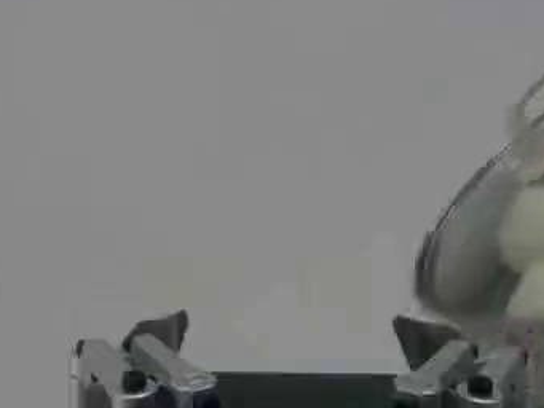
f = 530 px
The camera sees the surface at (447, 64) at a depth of 0.530 m.
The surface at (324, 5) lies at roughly 0.520 m from the camera.
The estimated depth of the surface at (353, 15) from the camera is 0.522 m.
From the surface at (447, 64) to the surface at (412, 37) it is 0.045 m.
